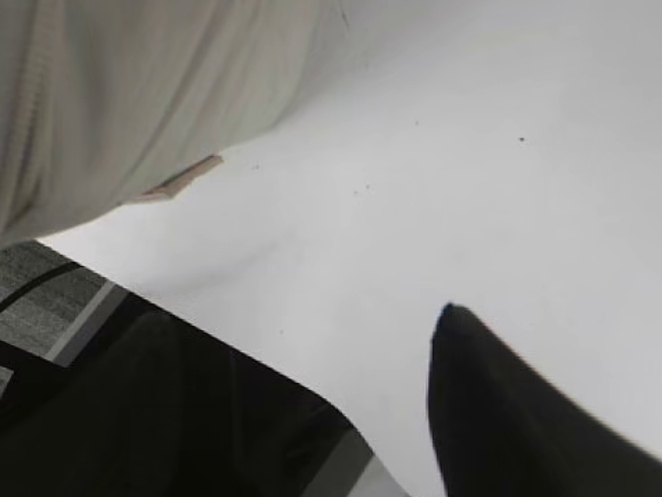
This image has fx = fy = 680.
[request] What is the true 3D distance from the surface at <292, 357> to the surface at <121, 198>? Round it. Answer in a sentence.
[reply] That's roughly 0.13 meters.
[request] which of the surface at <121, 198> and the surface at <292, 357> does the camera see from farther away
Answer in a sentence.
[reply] The surface at <292, 357>, it's more distant.
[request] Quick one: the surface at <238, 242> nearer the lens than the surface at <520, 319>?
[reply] no
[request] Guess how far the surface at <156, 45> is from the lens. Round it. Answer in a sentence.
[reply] The depth is 0.15 meters.
